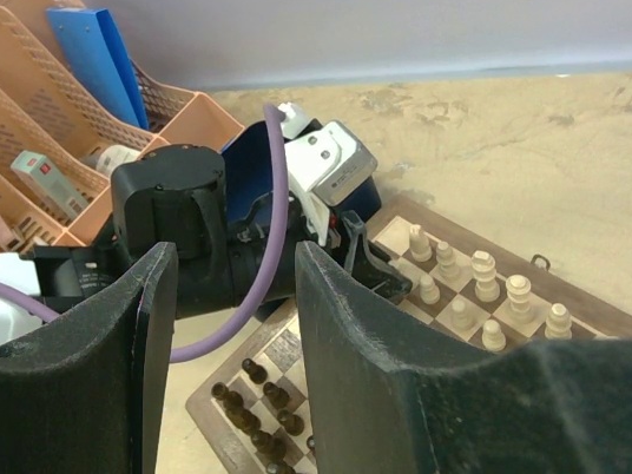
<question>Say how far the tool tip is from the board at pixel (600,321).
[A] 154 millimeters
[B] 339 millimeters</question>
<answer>[B] 339 millimeters</answer>
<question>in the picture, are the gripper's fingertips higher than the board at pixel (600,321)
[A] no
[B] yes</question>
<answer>[B] yes</answer>
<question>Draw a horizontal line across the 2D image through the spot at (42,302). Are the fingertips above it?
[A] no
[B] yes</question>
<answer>[B] yes</answer>
